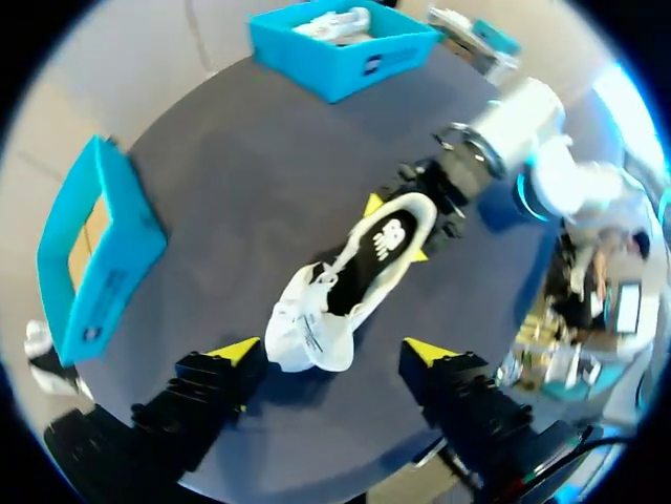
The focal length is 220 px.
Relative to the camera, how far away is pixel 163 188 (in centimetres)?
32.3

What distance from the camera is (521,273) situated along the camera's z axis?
1.212 ft

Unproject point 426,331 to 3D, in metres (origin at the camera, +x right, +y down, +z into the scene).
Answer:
(0.156, 0.124, 0.336)

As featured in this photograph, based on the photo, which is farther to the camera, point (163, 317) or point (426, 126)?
point (426, 126)

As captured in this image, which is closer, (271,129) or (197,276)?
(197,276)

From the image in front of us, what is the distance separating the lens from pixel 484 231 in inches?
14.57

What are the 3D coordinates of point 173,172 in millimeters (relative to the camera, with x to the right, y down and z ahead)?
(-313, -166, 328)

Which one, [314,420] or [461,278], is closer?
[314,420]

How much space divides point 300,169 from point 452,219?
25.1 cm

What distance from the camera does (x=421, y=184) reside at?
282mm

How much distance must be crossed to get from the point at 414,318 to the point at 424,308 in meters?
0.024

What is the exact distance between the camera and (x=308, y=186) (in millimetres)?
347

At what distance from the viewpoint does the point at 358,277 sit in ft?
0.994

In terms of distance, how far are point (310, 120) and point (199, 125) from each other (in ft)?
0.793

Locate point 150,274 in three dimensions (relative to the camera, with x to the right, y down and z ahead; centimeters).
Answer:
(-33.4, 3.1, 30.2)

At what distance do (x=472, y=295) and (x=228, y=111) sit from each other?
61.0 centimetres

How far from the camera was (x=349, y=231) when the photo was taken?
13.54 inches

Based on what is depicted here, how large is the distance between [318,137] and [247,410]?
497mm

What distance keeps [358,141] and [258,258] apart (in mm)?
271

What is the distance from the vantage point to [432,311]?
13.42 inches

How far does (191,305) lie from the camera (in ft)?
1.004
